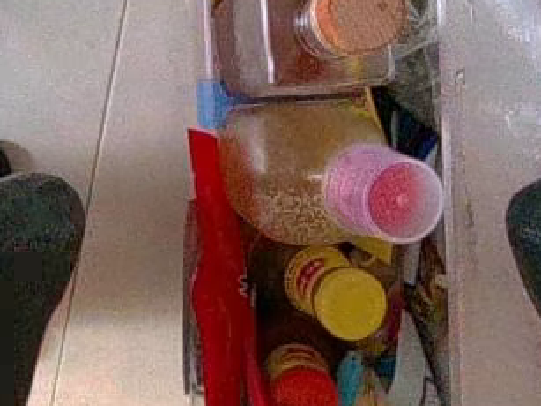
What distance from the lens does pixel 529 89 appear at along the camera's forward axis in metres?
0.125

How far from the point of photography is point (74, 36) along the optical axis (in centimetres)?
59.2

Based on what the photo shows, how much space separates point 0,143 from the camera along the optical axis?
1.947 feet

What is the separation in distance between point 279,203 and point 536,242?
0.850 feet

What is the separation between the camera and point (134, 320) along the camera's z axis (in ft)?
2.168

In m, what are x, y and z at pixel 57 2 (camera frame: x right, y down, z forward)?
(-0.180, -0.169, 0.583)

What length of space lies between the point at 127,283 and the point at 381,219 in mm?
412

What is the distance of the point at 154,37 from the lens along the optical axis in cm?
61.0

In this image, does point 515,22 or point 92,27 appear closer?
point 515,22

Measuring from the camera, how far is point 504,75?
13.3 cm

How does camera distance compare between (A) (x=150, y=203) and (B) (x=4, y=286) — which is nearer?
(B) (x=4, y=286)

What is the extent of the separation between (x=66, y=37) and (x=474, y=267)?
0.523 meters

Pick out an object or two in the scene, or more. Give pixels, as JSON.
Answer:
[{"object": "door rack", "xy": [452, 297]}]

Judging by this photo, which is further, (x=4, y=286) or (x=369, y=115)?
(x=369, y=115)

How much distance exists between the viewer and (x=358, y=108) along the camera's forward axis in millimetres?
355

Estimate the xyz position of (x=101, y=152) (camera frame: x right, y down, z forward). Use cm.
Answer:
(-14.7, -4.4, 61.7)

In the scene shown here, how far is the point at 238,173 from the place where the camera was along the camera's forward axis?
0.370m
